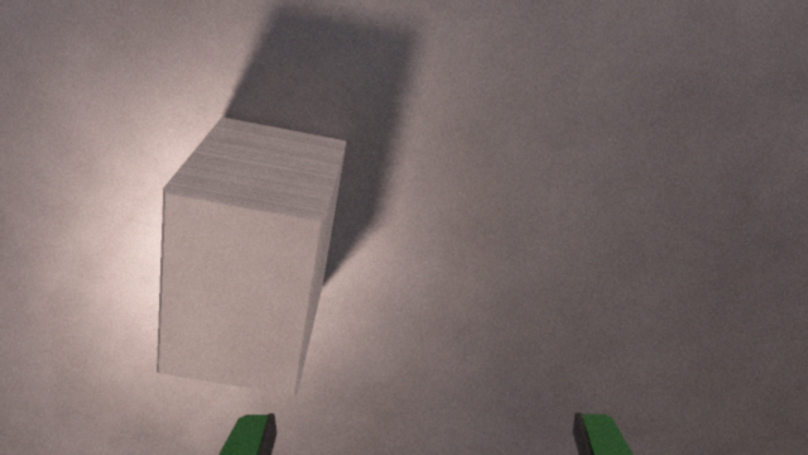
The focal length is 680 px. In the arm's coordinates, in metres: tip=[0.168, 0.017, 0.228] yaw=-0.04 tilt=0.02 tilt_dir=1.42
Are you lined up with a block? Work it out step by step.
Block: pixel (246, 254)
Going straight down, the gripper lands at: (420, 148)
Gap right in the image ≈ -0.062 m
Gap up in the image ≈ -0.009 m
Image right, in the arm's axes = (cos(yaw), sin(yaw)) = (cos(-0.04), sin(-0.04)) = (0.999, -0.040)
Image up, in the arm's axes = (-sin(yaw), cos(yaw)) = (0.040, 0.999)
Move = gap right × image right + gap up × image up = -0.062 × (0.999, -0.040) + (-0.009) × (0.040, 0.999) = (-0.062, -0.007) m
Goal = tip + move = (0.168, 0.017) + (-0.062, -0.007) = (0.106, 0.010) m
Distance to move = √((-0.062)² + (-0.007)²) = 0.062 m
Lined up (within 0.02 m)? 0.062 ≥ 0.02, so no
